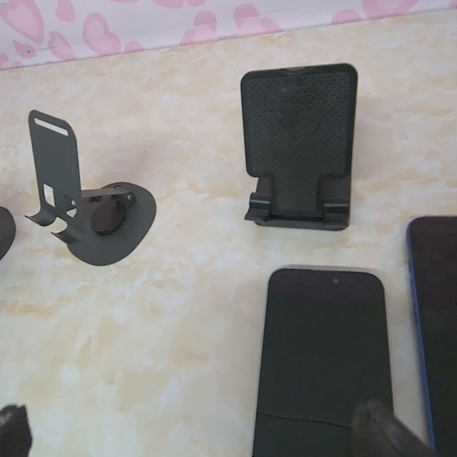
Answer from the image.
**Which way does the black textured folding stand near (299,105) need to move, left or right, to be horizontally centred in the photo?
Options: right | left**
left

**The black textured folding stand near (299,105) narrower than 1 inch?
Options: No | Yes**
No

